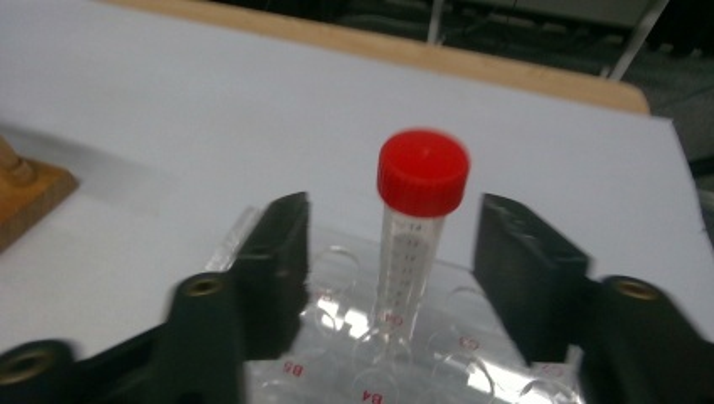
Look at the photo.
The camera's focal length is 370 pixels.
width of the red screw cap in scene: 2.0 cm
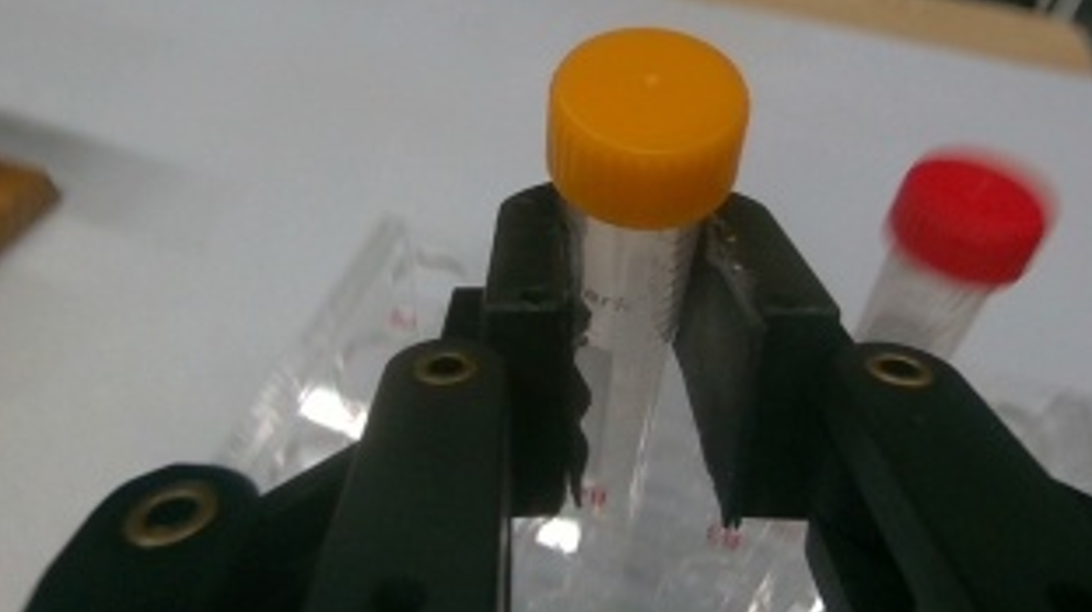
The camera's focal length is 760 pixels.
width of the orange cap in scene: 1.6 cm
